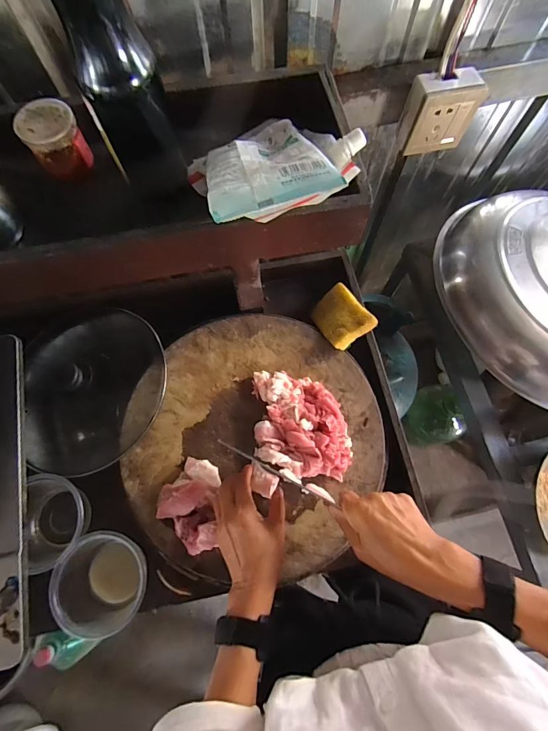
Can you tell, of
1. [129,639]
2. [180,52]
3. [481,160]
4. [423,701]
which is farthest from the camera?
[129,639]

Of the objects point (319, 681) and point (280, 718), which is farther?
point (319, 681)

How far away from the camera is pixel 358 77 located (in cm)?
48.3

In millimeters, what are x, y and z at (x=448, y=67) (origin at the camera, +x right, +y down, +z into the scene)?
(222, -378, 472)

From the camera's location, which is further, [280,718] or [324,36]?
[324,36]

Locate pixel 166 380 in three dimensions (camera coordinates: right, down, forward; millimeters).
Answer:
(-157, 22, 542)

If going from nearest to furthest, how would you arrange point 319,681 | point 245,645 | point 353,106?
point 319,681
point 245,645
point 353,106

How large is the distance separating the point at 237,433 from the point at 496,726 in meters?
0.381

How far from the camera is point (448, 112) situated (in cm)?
48.9

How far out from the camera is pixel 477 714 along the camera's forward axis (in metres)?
0.204

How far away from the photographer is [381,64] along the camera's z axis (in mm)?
488

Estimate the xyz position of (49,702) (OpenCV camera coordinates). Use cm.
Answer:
(-63.1, 94.6, 104.2)

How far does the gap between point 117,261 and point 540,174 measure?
89.8 centimetres

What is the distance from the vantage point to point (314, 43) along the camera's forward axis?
0.444 metres

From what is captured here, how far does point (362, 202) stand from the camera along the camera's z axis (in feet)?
1.153

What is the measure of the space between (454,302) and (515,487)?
1.106 feet

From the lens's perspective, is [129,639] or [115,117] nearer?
[115,117]

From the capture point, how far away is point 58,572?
0.455 metres

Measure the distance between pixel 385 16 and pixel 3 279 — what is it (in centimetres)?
60.3

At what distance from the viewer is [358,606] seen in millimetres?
420

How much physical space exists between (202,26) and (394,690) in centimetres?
63.4

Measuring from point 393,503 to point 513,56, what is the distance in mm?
617

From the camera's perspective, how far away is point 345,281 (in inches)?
23.49
